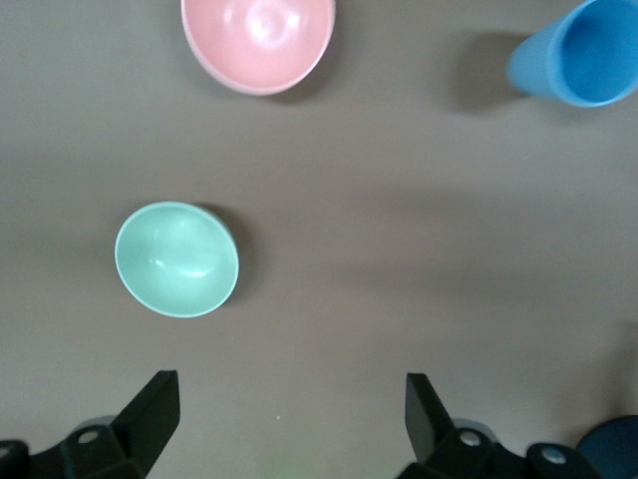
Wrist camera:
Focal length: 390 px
Prompt: Using the camera on my hand, how far up or down is the blue cup at x=579, y=62 from where I point? Answer in inches.
Response: up: 8.2 inches

Prompt: Estimate the straight-line distance from the gripper tips to the pink bowl at x=257, y=45. Answer in inches.
Response: 13.5 inches

Prompt: How far apart are the fingertips and the green bowl at x=175, y=249? Answer in inches.
Response: 13.8 inches

Prompt: If I wanted my jaws lined up with the blue cup at x=579, y=62, how far would I slide sideways? Answer in inches.
Response: right: 10.5 inches

